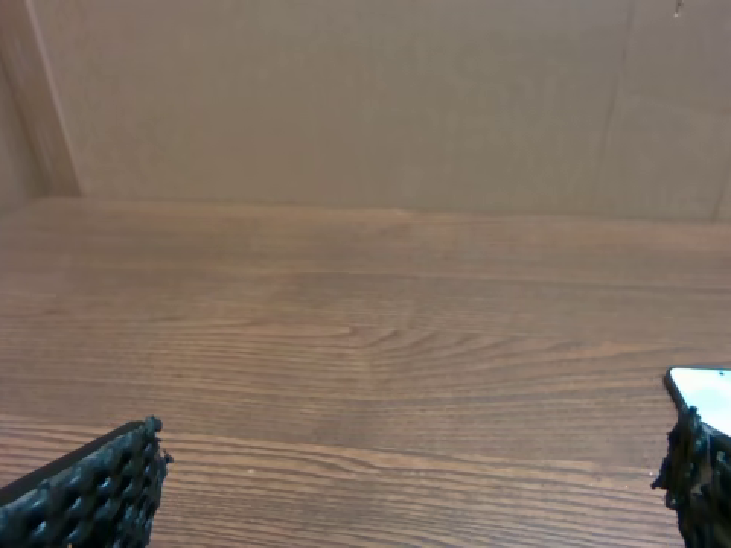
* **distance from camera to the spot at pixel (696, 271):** 18.1 inches
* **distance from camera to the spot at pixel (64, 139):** 26.1 inches
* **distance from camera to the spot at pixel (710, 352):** 14.2 inches
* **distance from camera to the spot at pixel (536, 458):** 11.3 inches
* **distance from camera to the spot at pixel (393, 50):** 21.3 inches
